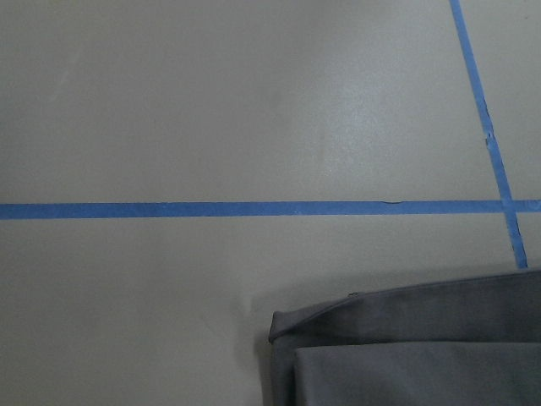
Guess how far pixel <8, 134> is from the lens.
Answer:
~26.1 centimeters
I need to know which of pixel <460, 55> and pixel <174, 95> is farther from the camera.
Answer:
pixel <460, 55>
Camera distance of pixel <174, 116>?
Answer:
~28.3 centimeters
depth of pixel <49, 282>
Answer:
~23.7 centimeters
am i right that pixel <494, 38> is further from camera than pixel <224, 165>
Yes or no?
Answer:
yes
